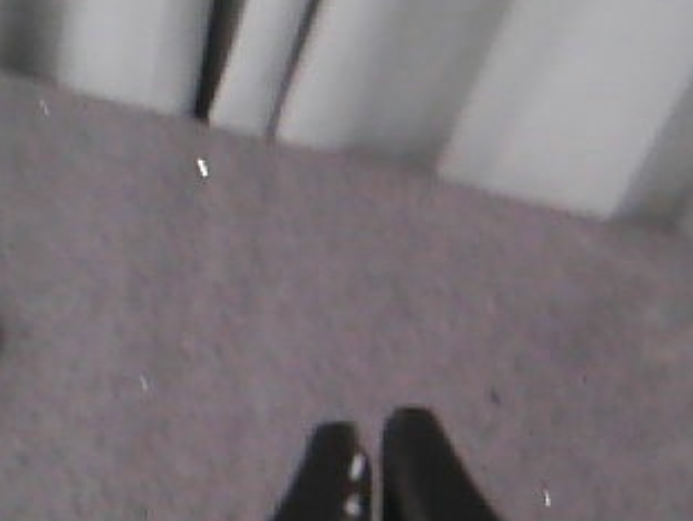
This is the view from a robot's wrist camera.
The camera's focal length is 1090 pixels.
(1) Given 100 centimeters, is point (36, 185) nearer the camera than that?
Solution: Yes.
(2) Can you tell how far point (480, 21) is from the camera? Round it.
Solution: 69 centimeters.
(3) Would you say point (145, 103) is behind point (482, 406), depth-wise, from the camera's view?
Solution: Yes.
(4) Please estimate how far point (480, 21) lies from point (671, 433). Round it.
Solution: 28 centimeters.
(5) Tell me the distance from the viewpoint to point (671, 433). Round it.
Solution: 59 centimeters.
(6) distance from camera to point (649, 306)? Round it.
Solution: 67 centimeters.
